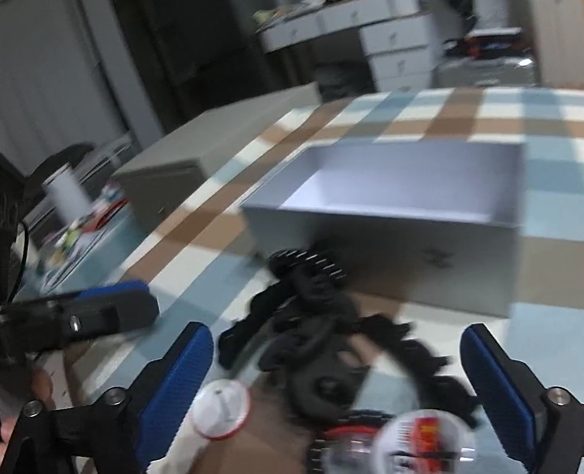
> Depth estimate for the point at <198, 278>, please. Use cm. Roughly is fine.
30 cm
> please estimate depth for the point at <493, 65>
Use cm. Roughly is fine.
104 cm
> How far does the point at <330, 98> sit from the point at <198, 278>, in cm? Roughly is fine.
188 cm
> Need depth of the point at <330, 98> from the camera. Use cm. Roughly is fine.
192 cm
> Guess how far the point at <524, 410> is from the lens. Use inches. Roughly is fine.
2 in
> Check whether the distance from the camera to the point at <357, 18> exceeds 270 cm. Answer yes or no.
no
